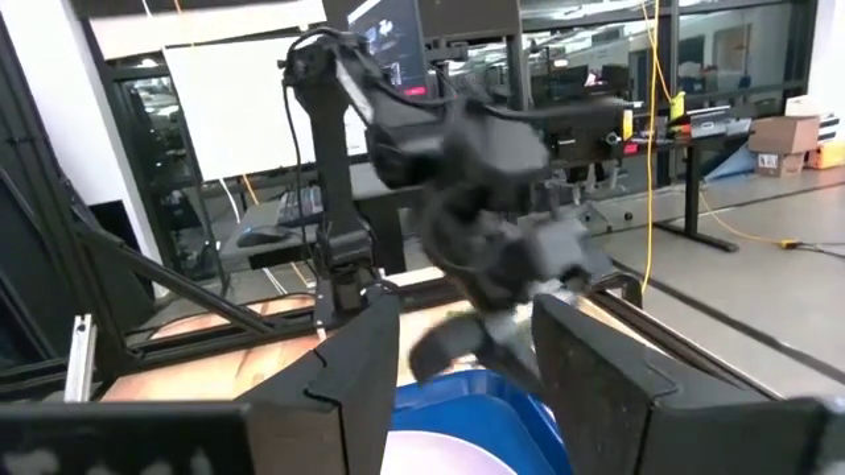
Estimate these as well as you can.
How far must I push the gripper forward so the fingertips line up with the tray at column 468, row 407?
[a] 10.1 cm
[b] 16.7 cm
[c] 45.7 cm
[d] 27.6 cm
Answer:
[d] 27.6 cm
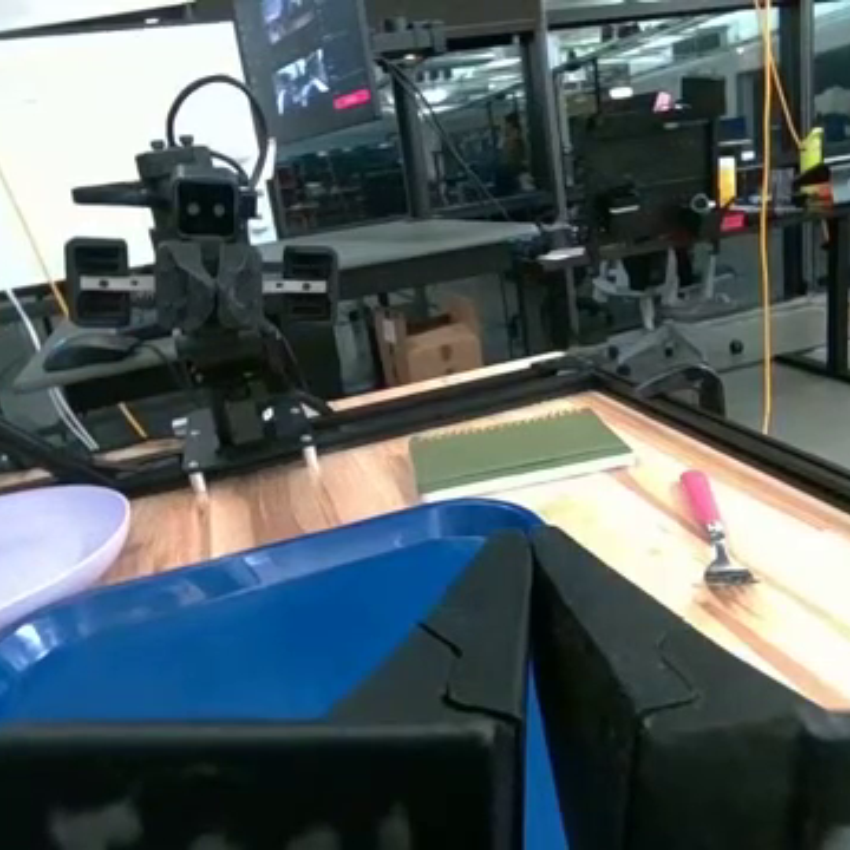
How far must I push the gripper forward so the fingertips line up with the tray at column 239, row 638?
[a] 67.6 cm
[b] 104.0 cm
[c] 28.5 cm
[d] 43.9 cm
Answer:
[c] 28.5 cm
